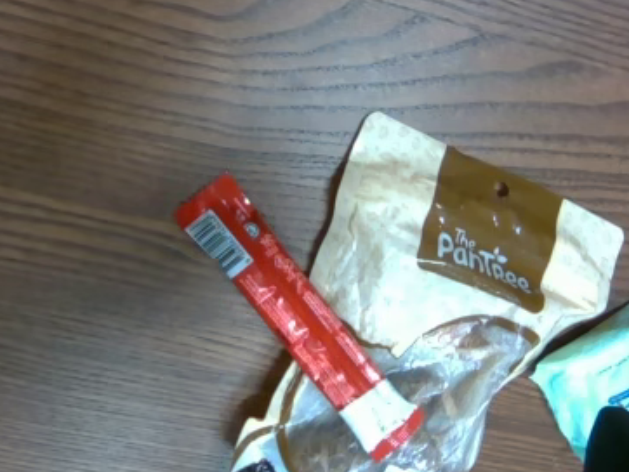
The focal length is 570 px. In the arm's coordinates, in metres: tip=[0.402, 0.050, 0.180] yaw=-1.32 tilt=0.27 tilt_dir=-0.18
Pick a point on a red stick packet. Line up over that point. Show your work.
Red stick packet: at (218, 217)
Spot straight below the gripper: (232, 233)
Offset right in the picture ≈ -0.007 m
Offset up in the picture ≈ 0.008 m
Picture right, in the arm's axes = (cos(yaw), sin(yaw)) = (cos(-1.32), sin(-1.32)) = (0.248, -0.969)
Picture up, in the arm's axes = (-sin(yaw), cos(yaw)) = (0.969, 0.248)
Move = offset right × picture right + offset up × picture up = -0.007 × (0.248, -0.969) + 0.008 × (0.969, 0.248) = (0.006, 0.009) m
Target = tip + move = (0.402, 0.050) + (0.006, 0.009) = (0.408, 0.059) m
Length of the move = √(0.006² + 0.009²) = 0.011 m
Already lined up (within 0.02 m)? 0.011 < 0.02, so yes
